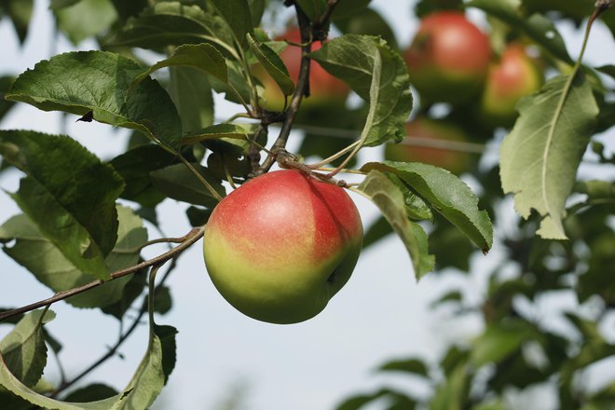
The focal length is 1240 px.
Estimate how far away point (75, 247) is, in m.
0.517
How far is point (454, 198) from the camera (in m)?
0.555
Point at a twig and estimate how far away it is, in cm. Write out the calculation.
Pixel: (297, 92)
Edge pixels: (264, 172), (307, 16)
Span in the image = sqrt((307 - 264)**2 + (172 - 16)**2) = 162 px
Real span ~ 8.2 cm
Distance from the camera = focal length * real span / span in the image = 1240 * 8.2 / 162 = 62.8 cm
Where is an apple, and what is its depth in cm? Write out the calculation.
Pixel: (281, 246)
Edge pixels: (214, 285), (354, 205)
Span in the image = sqrt((354 - 214)**2 + (285 - 205)**2) = 161 px
Real span ~ 7.1 cm
Distance from the camera = focal length * real span / span in the image = 1240 * 7.1 / 161 = 54.7 cm
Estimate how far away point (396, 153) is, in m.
1.019
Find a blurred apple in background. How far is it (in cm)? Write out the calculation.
Pixel: (317, 78)
Edge pixels: (280, 57), (343, 102)
Span in the image = sqrt((343 - 280)**2 + (102 - 57)**2) = 77 px
Real span ~ 5.9 cm
Distance from the camera = focal length * real span / span in the image = 1240 * 5.9 / 77 = 95.0 cm
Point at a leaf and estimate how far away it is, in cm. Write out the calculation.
Pixel: (102, 94)
Edge pixels: (21, 74), (178, 116)
Span in the image = sqrt((178 - 21)**2 + (116 - 74)**2) = 163 px
Real span ~ 7.4 cm
Distance from the camera = focal length * real span / span in the image = 1240 * 7.4 / 163 = 56.3 cm
